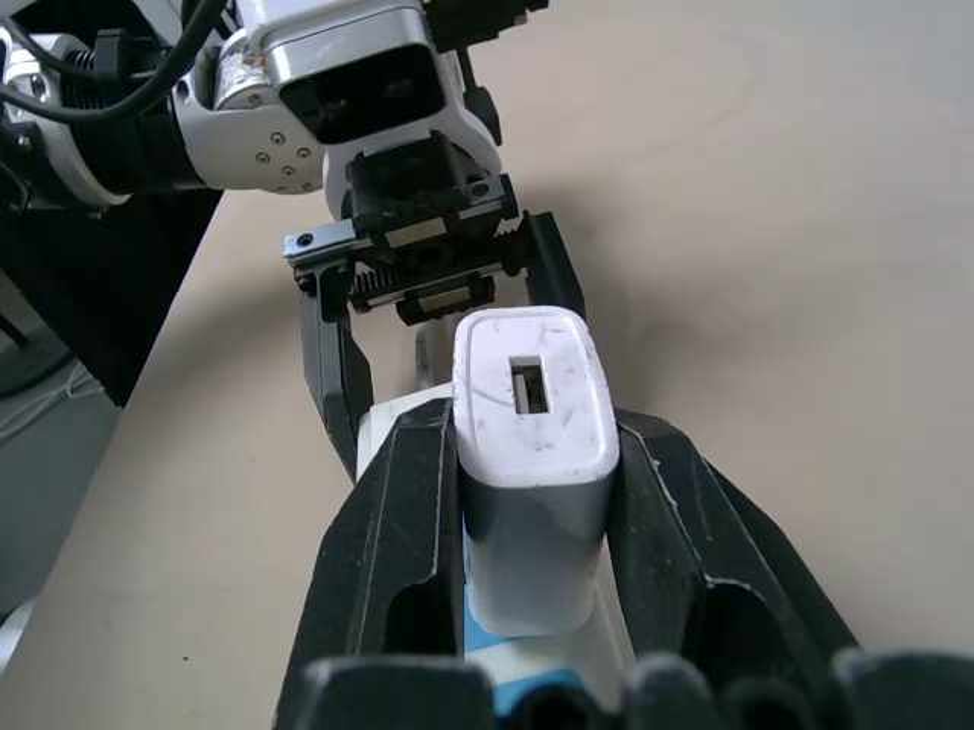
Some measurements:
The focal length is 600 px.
What's the camera depth reading for the white charger? Round it. Write numbers in words.
Answer:
eight centimetres
the white charger how wide
Round it. Write numbers in words.
Answer:
two centimetres
how long is the thing, the white charger
Round it. Write numbers in words.
Answer:
six centimetres
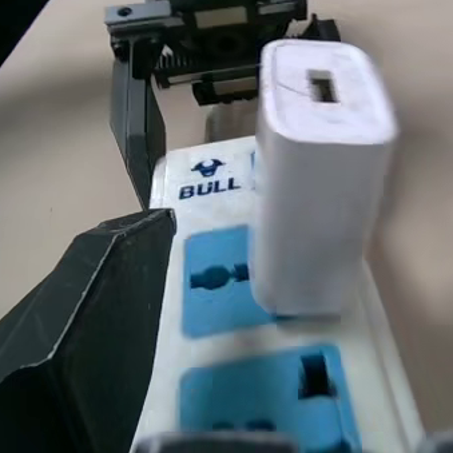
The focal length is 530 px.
What's the camera depth reading for the white charger? Round it. Write numbers in words.
Answer:
nine centimetres
